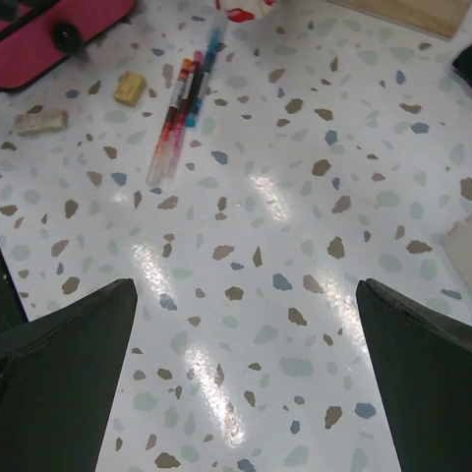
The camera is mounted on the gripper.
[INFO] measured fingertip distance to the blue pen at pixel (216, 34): 0.356 metres
